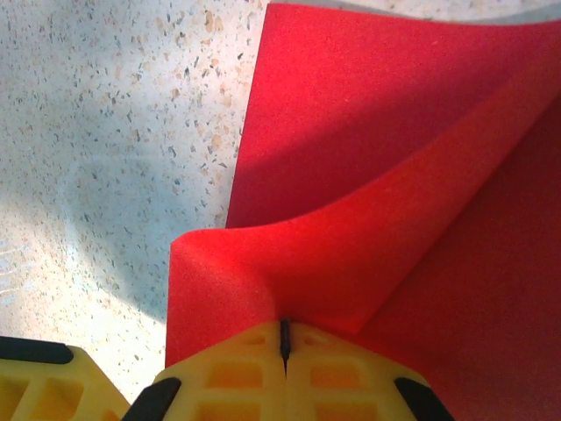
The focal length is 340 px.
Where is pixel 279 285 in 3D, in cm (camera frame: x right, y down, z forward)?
(-0.1, 1.9, 9.1)

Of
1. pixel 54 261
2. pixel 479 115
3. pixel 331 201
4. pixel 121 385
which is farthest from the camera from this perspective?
pixel 54 261

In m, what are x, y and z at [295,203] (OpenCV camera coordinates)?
(0.004, -0.003, 0.089)

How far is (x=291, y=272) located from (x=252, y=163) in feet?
0.105

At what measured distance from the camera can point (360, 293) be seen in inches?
3.16

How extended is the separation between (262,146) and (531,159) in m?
0.060

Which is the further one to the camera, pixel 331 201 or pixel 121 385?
pixel 121 385

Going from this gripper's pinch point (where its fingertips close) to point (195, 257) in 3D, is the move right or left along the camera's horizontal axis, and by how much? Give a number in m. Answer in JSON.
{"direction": "left", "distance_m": 0.030}

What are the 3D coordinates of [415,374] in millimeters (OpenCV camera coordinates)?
(25, 30, 64)

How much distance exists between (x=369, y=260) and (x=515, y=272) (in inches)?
1.07

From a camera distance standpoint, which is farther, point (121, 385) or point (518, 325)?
point (121, 385)

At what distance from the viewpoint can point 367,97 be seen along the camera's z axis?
73 mm

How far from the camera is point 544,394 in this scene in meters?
0.064

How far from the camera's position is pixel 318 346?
0.248ft

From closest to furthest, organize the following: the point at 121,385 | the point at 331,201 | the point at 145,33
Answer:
the point at 331,201, the point at 145,33, the point at 121,385

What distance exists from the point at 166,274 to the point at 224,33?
0.297 ft

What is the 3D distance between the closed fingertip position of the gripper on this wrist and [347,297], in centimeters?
2.3

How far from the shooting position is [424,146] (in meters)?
0.068

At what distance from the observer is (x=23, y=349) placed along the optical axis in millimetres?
95

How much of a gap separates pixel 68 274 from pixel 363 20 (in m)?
0.211

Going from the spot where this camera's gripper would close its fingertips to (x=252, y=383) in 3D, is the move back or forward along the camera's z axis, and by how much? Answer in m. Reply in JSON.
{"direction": "back", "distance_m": 0.020}

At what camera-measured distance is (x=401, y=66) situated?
0.222 ft

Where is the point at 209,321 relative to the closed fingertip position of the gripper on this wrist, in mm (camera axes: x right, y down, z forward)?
(-25, 1, 22)

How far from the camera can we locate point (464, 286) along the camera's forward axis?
6.8cm

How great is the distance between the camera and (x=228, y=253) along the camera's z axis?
101 millimetres

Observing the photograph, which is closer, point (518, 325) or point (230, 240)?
point (518, 325)

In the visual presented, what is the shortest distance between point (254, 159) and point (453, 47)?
54mm
